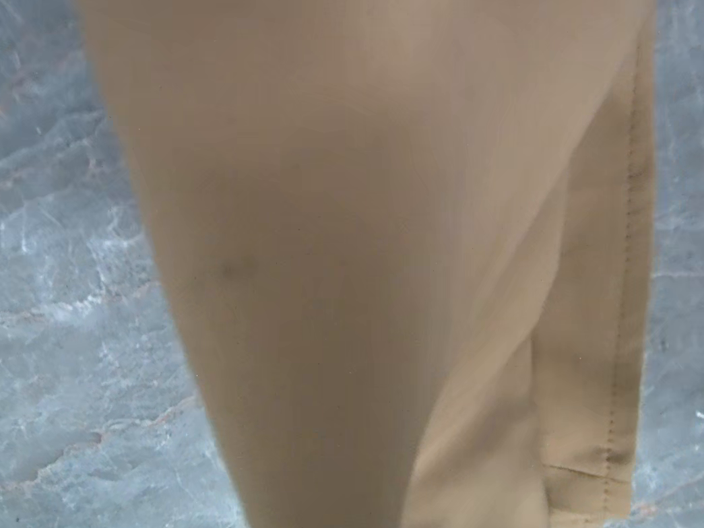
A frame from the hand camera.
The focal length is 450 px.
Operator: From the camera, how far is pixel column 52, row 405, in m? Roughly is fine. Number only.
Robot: 0.16
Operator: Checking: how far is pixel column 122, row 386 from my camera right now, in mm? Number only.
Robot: 158
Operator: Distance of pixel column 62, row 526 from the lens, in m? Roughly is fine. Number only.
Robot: 0.18
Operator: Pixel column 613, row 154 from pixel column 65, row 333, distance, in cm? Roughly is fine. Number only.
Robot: 19
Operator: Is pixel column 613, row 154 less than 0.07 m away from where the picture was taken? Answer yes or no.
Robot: no
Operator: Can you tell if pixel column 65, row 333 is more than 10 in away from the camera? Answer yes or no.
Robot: no
